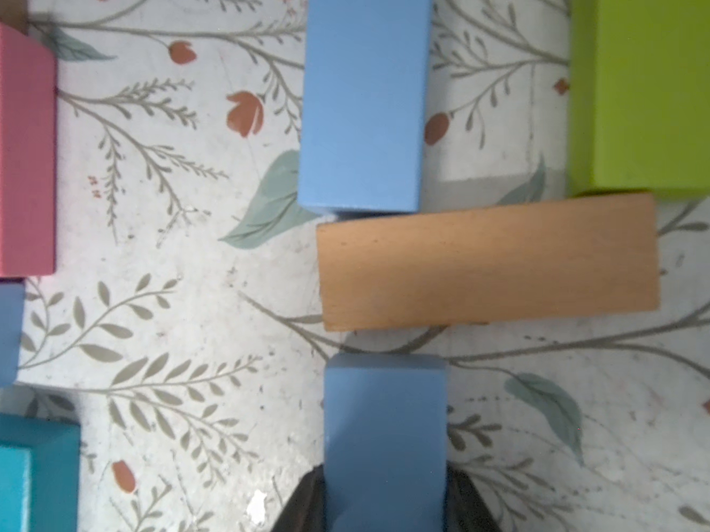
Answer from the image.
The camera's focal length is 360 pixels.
<question>Could you tell me how long the plain tan block located at <552, 258> is in the real world (cm)? Format: JSON</question>
<answer>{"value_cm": 7.4}</answer>
